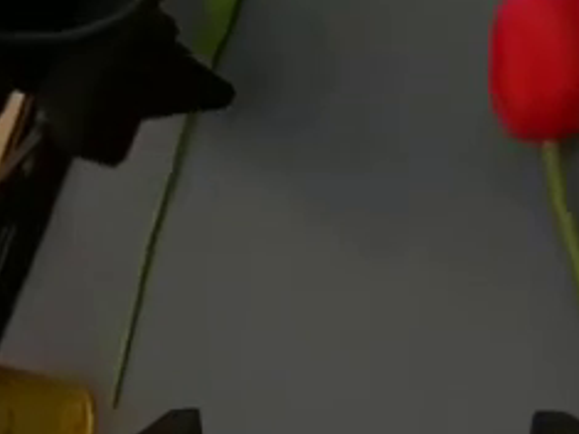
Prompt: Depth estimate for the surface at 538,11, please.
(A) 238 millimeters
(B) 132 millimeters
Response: A

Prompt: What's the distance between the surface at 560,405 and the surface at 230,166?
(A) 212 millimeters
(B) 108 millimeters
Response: A

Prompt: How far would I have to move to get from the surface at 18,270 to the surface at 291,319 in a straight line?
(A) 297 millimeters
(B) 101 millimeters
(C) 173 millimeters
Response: A

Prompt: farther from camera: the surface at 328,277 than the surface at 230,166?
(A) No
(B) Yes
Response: A

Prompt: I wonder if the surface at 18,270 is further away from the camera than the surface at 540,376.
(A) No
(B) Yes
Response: B

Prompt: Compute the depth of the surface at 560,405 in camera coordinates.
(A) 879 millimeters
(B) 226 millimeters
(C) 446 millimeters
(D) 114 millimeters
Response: B

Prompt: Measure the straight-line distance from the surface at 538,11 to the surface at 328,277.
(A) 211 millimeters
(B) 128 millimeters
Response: B

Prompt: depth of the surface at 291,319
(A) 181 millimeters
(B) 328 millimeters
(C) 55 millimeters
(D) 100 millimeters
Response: B

